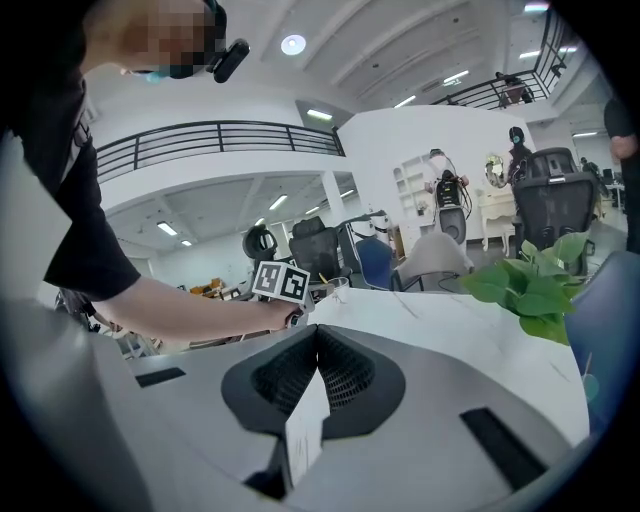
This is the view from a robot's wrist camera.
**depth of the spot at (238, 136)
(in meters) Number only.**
2.111

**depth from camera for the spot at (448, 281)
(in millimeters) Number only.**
1546

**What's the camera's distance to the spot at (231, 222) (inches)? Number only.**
188.1

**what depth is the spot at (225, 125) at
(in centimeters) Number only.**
198.4

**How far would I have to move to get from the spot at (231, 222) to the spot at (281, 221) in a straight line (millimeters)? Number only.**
2215

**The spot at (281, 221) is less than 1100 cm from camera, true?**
yes

